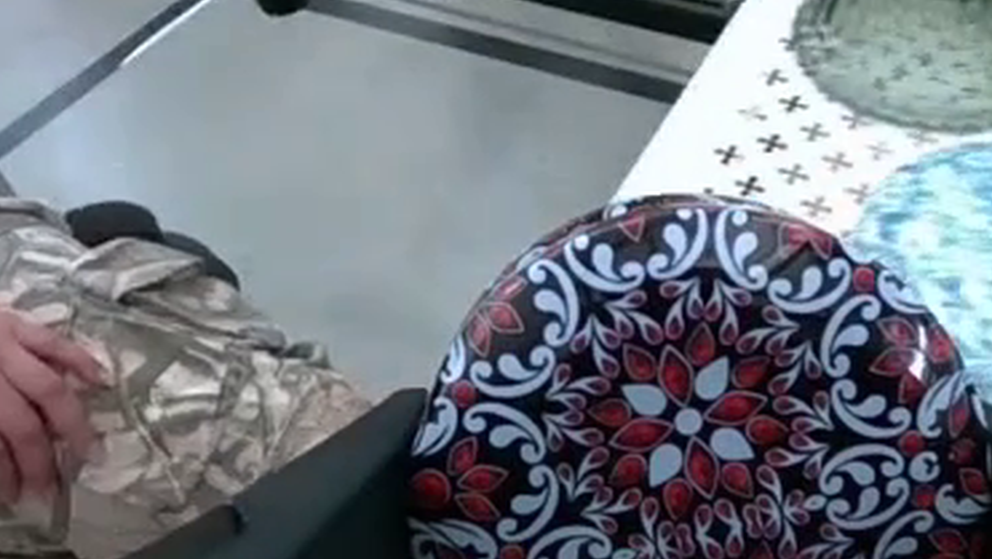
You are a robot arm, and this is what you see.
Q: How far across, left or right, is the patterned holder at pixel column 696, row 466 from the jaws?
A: left: 0.2 cm
